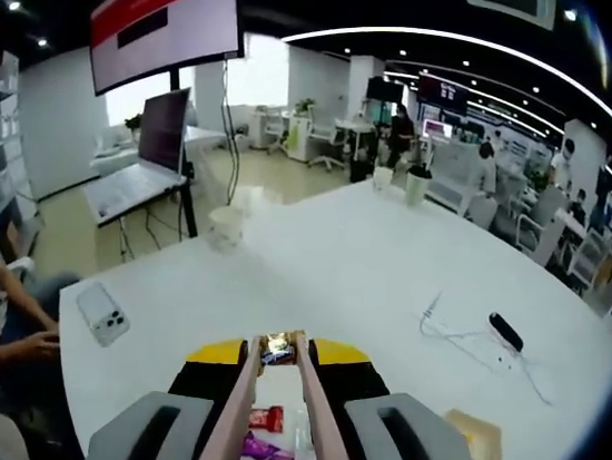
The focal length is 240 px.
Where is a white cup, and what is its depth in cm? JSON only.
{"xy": [226, 218], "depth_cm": 47.7}
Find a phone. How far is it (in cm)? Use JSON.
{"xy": [108, 322], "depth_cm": 30.1}
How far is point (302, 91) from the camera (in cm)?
498.5
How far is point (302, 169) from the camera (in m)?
3.548
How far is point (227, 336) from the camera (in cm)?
32.8
